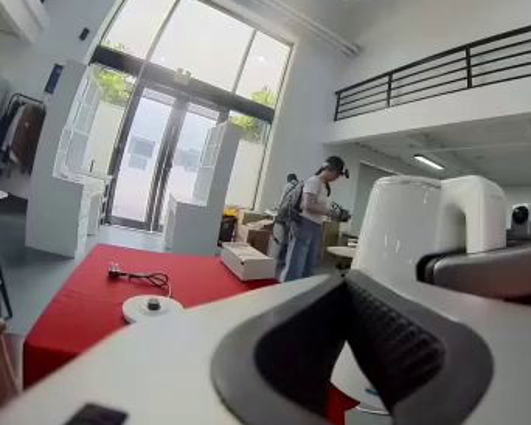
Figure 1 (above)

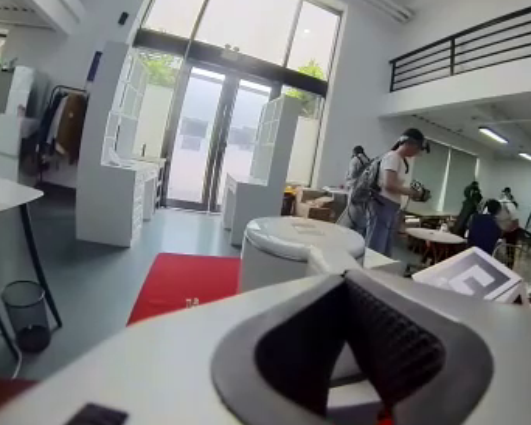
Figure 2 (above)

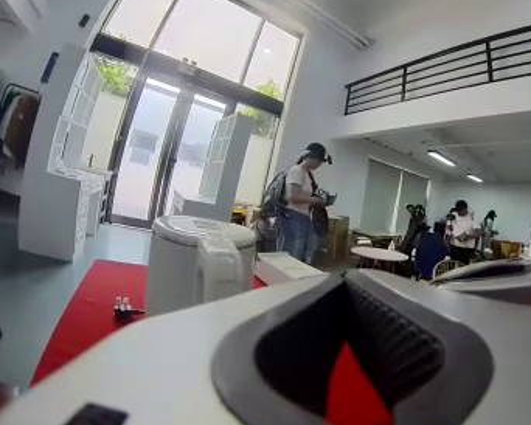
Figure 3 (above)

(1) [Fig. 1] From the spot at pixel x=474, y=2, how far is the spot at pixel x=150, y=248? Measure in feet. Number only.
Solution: 18.5
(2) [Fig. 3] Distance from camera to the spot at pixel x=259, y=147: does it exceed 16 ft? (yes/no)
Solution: No.
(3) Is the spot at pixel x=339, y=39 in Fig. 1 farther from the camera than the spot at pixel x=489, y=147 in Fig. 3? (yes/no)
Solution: Yes.
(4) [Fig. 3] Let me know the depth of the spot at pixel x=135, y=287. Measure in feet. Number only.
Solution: 1.9
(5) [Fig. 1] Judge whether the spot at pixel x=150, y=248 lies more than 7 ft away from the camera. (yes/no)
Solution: Yes.
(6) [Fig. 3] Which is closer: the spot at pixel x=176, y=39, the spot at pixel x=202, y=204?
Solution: spot at pixel x=202, y=204
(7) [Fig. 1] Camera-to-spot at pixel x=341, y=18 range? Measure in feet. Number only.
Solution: 12.2
